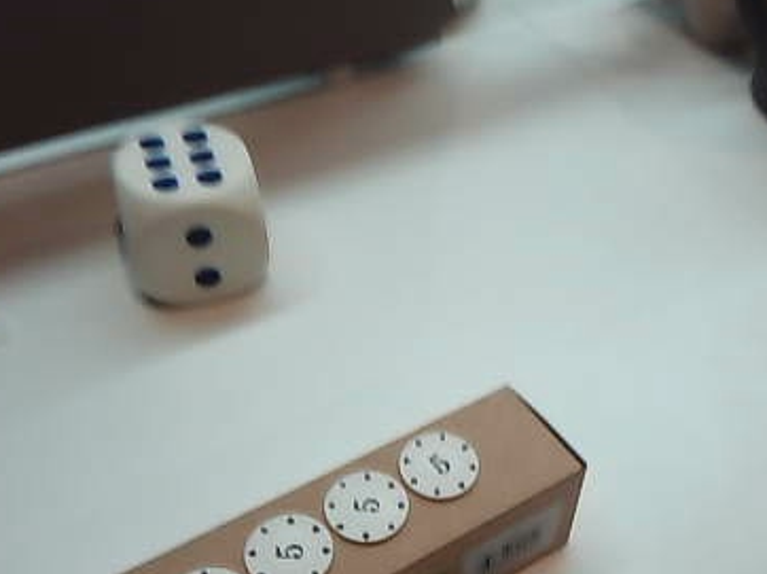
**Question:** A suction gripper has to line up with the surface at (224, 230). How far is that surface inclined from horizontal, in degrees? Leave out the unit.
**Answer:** 88

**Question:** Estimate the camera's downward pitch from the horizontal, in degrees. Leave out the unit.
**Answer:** 44

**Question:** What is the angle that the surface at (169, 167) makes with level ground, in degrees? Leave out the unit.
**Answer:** 1

